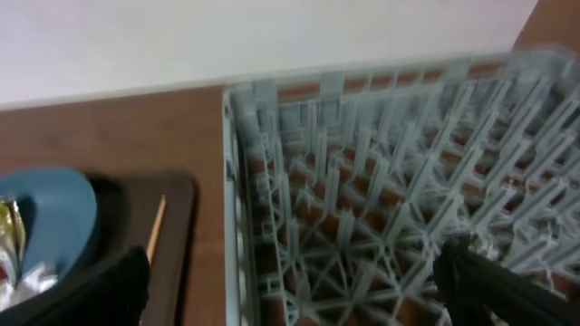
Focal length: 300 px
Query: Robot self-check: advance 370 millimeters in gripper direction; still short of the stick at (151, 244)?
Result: no
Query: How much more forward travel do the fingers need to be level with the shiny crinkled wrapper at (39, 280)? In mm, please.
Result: 152 millimeters
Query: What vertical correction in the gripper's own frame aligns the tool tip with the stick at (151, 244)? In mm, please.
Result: down by 166 millimeters
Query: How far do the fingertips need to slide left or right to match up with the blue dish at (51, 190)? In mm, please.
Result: left by 312 millimeters
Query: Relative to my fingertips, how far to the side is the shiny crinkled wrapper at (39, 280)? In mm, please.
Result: left by 260 millimeters
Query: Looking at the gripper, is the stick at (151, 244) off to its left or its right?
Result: left
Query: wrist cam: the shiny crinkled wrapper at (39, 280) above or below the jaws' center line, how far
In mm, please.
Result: down by 168 millimeters
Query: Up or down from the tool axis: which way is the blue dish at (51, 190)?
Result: down
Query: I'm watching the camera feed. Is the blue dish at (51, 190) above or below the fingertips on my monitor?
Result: above
